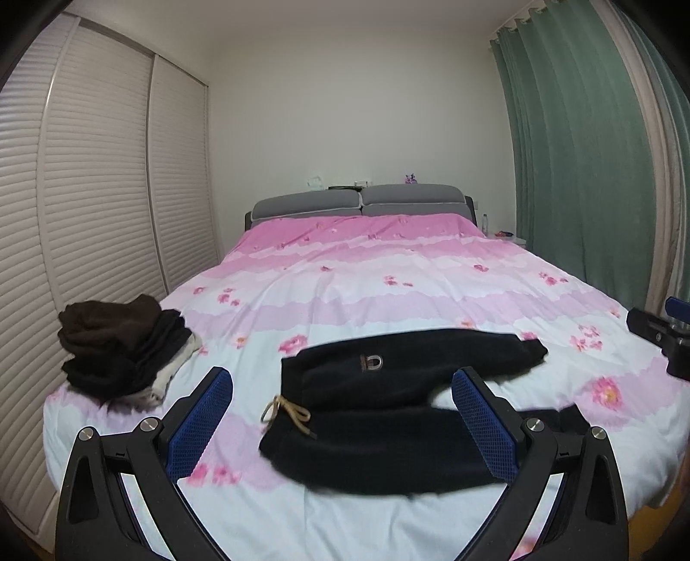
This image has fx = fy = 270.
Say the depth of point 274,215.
2.01 meters

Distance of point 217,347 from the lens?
0.59 meters

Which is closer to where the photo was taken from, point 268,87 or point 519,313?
point 519,313

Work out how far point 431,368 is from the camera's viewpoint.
0.43 meters

